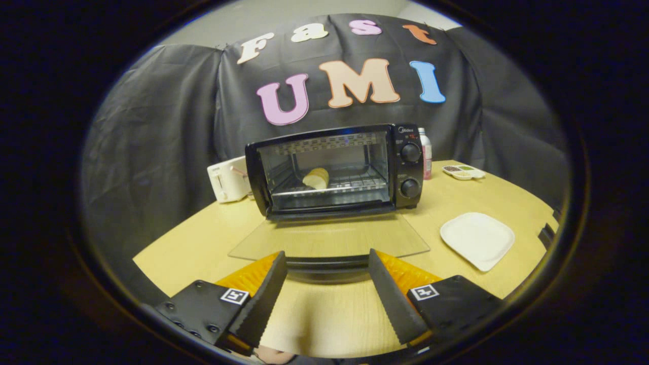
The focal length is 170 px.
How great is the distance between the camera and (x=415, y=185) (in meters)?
0.291

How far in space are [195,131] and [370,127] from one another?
3.196 ft

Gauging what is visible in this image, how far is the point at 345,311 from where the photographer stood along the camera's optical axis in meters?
0.136

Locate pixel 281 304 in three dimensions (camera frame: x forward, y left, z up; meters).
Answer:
(0.151, 0.058, -0.165)

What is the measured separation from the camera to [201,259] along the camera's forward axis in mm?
234

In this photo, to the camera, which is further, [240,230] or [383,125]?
[240,230]

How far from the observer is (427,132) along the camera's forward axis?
2.229 ft

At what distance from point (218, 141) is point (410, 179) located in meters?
1.036

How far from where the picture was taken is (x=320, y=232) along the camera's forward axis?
11.94 inches

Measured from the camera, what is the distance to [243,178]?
0.535 meters

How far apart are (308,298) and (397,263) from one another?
0.128 metres

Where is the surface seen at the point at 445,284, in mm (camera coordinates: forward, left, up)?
(61, -67, -63)

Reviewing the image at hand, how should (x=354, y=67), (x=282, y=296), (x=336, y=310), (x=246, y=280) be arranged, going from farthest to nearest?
(x=354, y=67) → (x=282, y=296) → (x=336, y=310) → (x=246, y=280)

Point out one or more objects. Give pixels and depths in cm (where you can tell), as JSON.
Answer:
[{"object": "black toaster oven", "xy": [339, 170]}, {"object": "small divided dish", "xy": [463, 172], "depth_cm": 47.7}, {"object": "white square plate", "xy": [477, 239]}, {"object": "white toaster", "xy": [228, 179], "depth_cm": 50.8}, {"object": "dark handle bar", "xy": [327, 263]}, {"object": "wooden table", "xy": [314, 309], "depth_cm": 14.3}]

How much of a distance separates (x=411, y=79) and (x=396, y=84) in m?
0.100

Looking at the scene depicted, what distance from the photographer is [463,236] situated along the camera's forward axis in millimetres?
200

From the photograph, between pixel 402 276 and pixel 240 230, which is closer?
pixel 402 276

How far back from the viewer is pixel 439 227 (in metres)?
0.251
